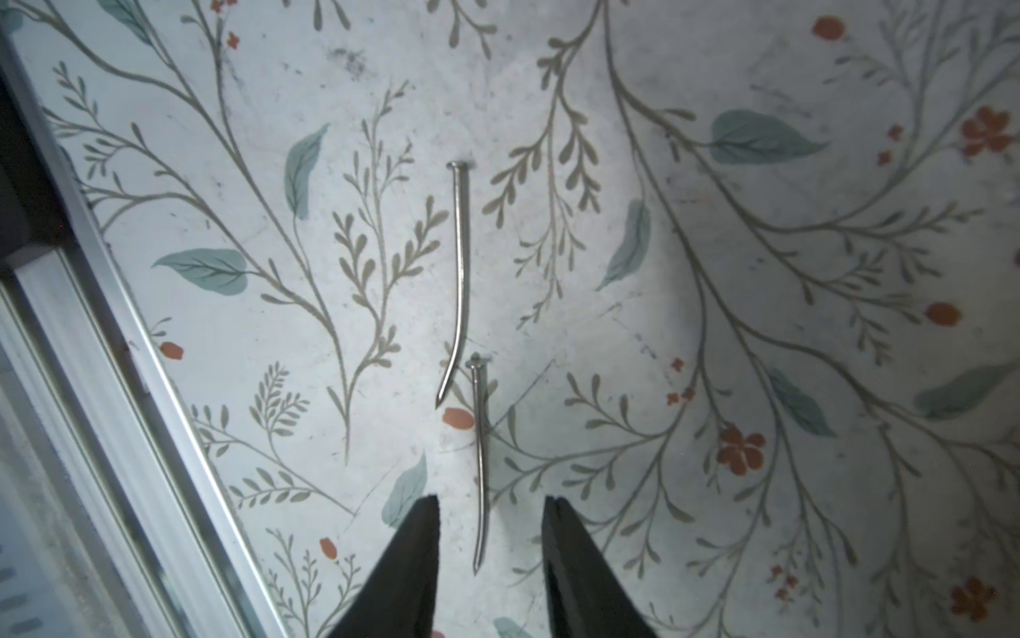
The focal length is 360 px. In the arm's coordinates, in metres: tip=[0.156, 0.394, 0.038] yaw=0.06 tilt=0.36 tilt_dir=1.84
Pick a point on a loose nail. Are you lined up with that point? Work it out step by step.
Loose nail: at (482, 469)
Spot straight below the gripper: (503, 461)
Gap right in the picture ≈ -0.007 m
Gap up in the picture ≈ -0.003 m
Picture right, in the arm's axes = (cos(yaw), sin(yaw)) = (cos(0.06), sin(0.06)) = (0.998, 0.060)
Picture up, in the arm's axes = (-sin(yaw), cos(yaw)) = (-0.060, 0.998)
Move = gap right · picture right + gap up · picture up = -0.007 · (0.998, 0.060) + (-0.003) · (-0.060, 0.998) = (-0.007, -0.003) m
New position = tip + move = (0.156, 0.394) + (-0.007, -0.003) = (0.149, 0.391) m
Distance to move = √((-0.007)² + (-0.003)²) = 0.008 m
Lined up (within 0.02 m)? 0.008 < 0.02, so yes
